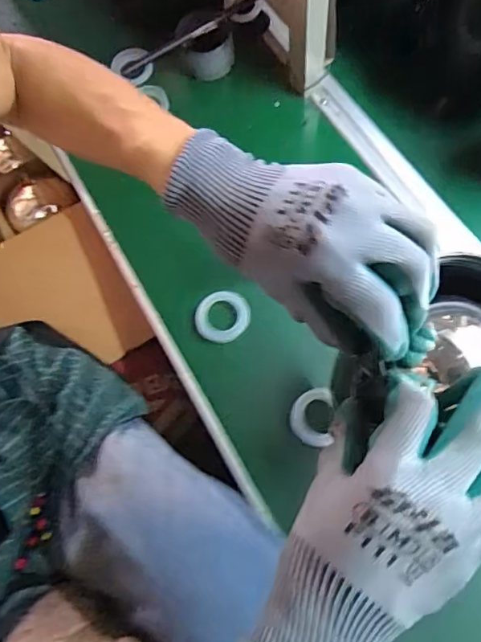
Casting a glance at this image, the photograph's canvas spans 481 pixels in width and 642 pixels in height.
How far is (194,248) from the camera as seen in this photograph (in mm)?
715

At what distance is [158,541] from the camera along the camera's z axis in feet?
1.41

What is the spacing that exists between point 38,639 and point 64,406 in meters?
0.19

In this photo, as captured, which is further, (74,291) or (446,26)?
(74,291)

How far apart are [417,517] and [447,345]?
12.7cm

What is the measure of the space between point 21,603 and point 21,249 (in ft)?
1.43

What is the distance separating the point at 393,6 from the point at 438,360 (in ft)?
1.72

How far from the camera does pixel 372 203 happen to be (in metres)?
0.26

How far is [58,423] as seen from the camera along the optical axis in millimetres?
487

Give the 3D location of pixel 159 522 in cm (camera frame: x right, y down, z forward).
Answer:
(-6.6, 16.5, 44.1)

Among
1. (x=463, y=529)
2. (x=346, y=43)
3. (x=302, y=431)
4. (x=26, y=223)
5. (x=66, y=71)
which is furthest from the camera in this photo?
(x=26, y=223)

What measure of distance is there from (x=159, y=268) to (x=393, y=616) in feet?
1.78

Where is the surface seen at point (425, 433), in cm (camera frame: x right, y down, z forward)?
(9.2, 5.5, 25.2)

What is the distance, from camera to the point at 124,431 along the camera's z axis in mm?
512

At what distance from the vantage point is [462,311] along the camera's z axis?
0.33 metres

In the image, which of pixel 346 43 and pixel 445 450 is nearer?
pixel 445 450

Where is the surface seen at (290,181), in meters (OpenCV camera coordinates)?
(0.028, -0.078, 0.273)

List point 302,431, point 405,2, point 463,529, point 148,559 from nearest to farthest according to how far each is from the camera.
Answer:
point 463,529 → point 148,559 → point 302,431 → point 405,2

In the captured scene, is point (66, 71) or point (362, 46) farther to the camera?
point (362, 46)

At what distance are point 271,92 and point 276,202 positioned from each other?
485mm

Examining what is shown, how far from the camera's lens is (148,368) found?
0.65 m

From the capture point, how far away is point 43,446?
46.9cm

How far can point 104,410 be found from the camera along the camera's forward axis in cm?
52.1
